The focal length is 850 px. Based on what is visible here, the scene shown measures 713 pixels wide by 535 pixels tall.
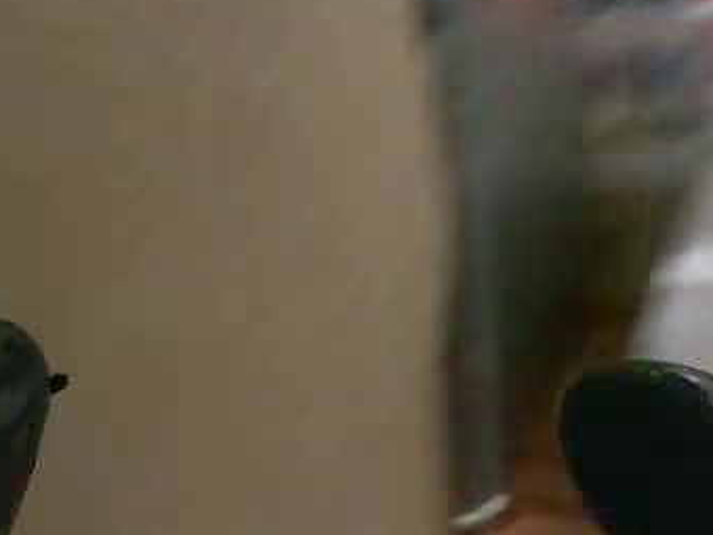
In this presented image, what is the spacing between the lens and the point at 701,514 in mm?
81

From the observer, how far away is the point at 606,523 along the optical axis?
9.9cm

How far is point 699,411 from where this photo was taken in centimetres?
8.3

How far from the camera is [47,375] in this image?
0.309 ft

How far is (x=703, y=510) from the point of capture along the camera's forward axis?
0.266 ft
